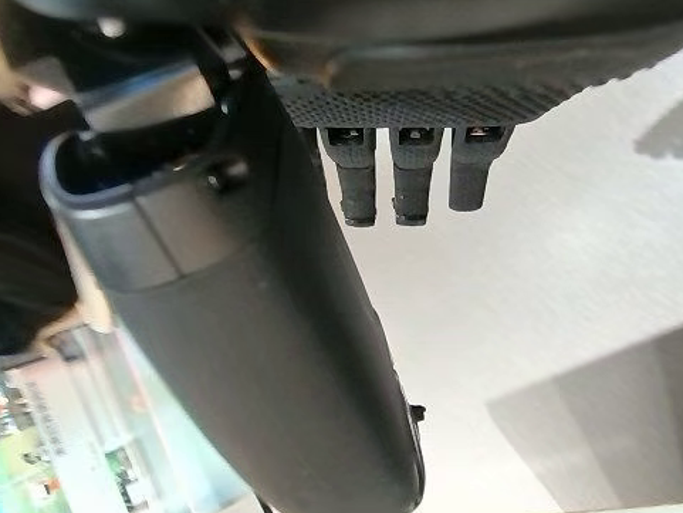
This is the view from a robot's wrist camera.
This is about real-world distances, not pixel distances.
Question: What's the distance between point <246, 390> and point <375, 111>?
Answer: 5.2 cm

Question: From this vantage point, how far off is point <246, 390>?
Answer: 6.6 cm

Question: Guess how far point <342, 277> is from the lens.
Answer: 6.6 cm

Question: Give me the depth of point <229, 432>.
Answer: 7.2 cm

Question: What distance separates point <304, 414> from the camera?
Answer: 6.9 cm

